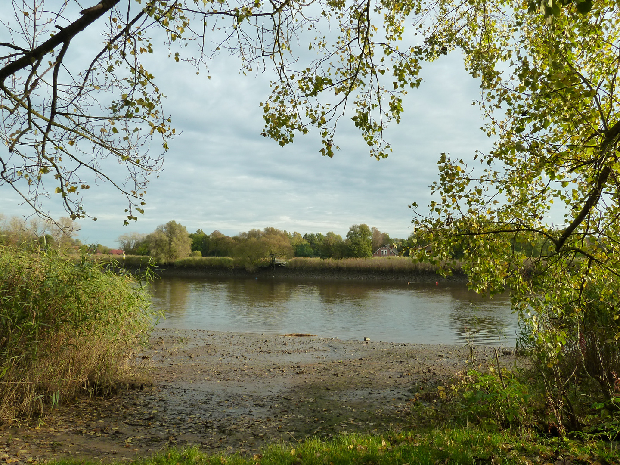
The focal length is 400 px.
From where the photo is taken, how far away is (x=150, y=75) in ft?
18.0

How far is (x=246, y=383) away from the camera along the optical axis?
8164 mm

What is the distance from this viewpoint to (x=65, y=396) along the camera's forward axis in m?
6.29

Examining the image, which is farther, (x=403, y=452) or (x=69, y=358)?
(x=69, y=358)

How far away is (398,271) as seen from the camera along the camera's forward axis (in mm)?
52781

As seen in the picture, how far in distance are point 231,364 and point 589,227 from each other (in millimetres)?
8080

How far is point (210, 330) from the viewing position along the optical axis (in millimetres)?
16391

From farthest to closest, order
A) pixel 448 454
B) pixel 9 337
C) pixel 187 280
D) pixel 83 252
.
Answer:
1. pixel 187 280
2. pixel 83 252
3. pixel 9 337
4. pixel 448 454

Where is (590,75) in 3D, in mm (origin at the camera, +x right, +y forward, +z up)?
(4256, 6047, 2374)

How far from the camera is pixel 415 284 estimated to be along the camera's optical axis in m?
45.8

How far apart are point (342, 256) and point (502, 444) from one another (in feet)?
236

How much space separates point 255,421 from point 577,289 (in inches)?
203

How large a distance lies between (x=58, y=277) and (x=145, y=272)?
156 cm

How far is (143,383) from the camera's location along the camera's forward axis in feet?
25.0

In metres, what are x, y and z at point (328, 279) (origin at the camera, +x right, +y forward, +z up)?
(2.63, 56.06, -6.63)

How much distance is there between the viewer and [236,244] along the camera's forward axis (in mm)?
66312

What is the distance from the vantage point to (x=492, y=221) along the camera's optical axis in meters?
5.72

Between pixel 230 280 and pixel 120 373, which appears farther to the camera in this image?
pixel 230 280

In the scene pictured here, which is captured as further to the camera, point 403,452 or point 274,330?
point 274,330

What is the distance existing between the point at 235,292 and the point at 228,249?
35.0m

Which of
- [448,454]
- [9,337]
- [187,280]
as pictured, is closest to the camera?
[448,454]

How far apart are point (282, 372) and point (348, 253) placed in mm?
65562

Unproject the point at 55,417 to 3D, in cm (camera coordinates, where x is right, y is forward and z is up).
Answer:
(-370, 579, -269)
